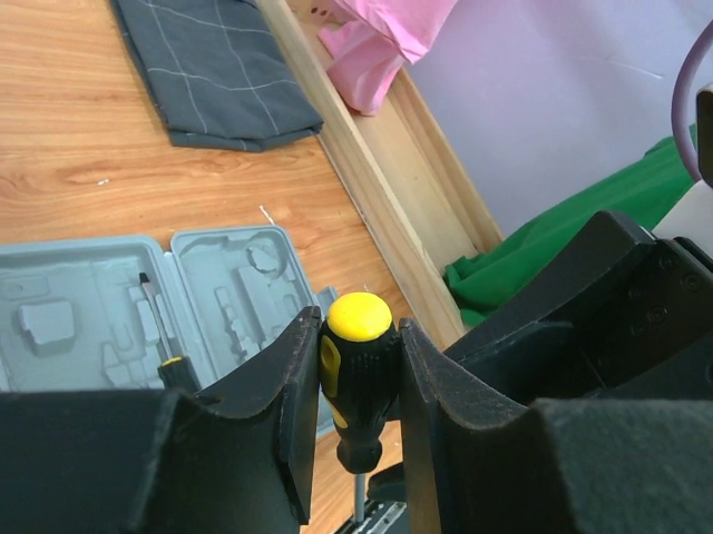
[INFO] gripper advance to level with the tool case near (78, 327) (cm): 7.7
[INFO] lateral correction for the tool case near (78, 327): left
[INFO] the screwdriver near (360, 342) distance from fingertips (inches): 1.3
